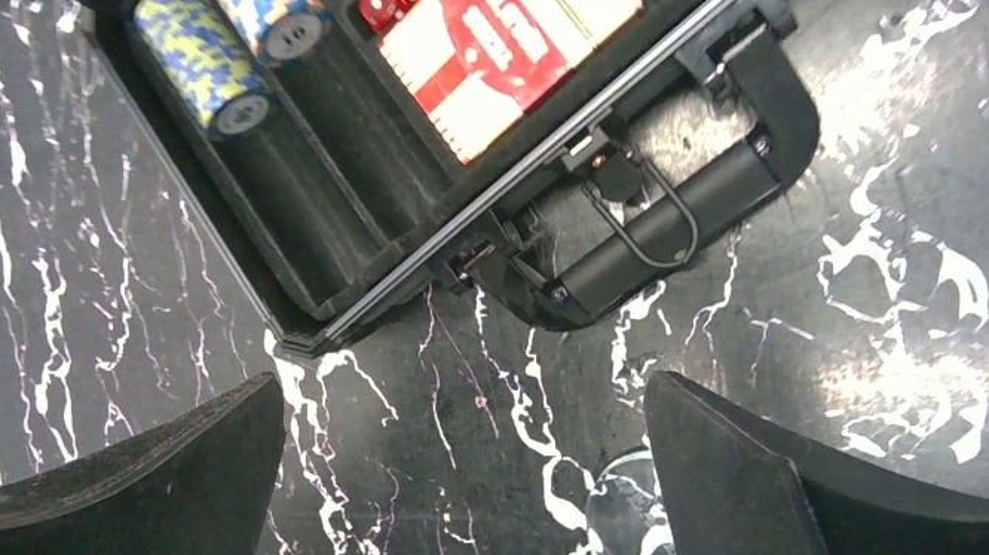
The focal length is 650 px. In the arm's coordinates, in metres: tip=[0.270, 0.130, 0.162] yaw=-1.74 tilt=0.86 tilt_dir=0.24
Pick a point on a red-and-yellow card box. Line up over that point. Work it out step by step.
Red-and-yellow card box: pixel (513, 28)
Where the gripper would land: (600, 317)
Offset right in the picture: about -0.031 m
Offset up in the picture: about 0.114 m
Picture right, in the arm's axes = (cos(yaw), sin(yaw)) = (cos(-1.74), sin(-1.74)) = (-0.168, -0.986)
Picture up, in the arm's axes = (-sin(yaw), cos(yaw)) = (0.986, -0.168)
Move = offset right * picture right + offset up * picture up = -0.031 * (-0.168, -0.986) + 0.114 * (0.986, -0.168) = (0.118, 0.011) m
Goal = tip + move = (0.270, 0.130) + (0.118, 0.011) = (0.388, 0.141) m
Length of the move = sqrt(0.118^2 + 0.011^2) = 0.119 m
Lined up before the move (within 0.02 m)? 0.119 >= 0.02, so no
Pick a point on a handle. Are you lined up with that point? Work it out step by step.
Handle: pixel (676, 229)
Where the gripper would land: (600, 317)
Offset right in the picture: about 0.031 m
Offset up in the picture: about 0.037 m
Picture right, in the arm's axes = (cos(yaw), sin(yaw)) = (cos(-1.74), sin(-1.74)) = (-0.168, -0.986)
Picture up, in the arm's axes = (-sin(yaw), cos(yaw)) = (0.986, -0.168)
Move = offset right * picture right + offset up * picture up = 0.031 * (-0.168, -0.986) + 0.037 * (0.986, -0.168) = (0.031, -0.037) m
Goal = tip + move = (0.270, 0.130) + (0.031, -0.037) = (0.301, 0.093) m
Length of the move = sqrt(0.031^2 + (-0.037)^2) = 0.048 m
Lined up (within 0.02 m)? 0.048 >= 0.02, so no
